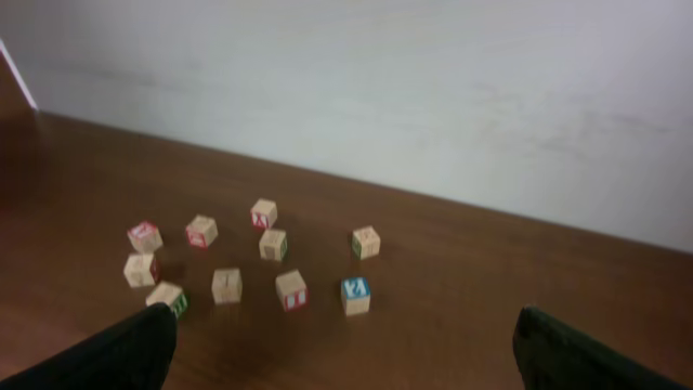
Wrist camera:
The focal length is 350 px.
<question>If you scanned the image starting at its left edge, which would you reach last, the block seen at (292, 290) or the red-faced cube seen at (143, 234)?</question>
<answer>The block</answer>
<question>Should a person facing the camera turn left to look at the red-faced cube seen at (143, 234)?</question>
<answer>No</answer>
